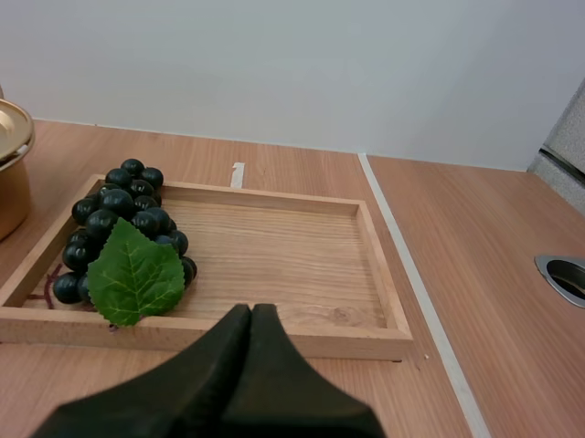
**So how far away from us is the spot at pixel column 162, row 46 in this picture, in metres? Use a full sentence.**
The spot at pixel column 162, row 46 has a depth from the camera of 0.401 metres.

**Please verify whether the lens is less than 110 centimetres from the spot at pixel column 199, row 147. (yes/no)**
yes

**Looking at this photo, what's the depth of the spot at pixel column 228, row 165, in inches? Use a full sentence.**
Measured from the camera, the spot at pixel column 228, row 165 is 16.6 inches away.

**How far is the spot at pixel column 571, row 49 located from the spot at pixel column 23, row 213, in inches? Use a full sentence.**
In the real scene, the spot at pixel column 571, row 49 and the spot at pixel column 23, row 213 are separated by 24.0 inches, point to point.

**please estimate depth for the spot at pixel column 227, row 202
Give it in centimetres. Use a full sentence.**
From the lens, the spot at pixel column 227, row 202 is about 34.2 centimetres away.

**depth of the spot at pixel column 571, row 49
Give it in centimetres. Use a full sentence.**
The spot at pixel column 571, row 49 is at a depth of 42.5 centimetres.

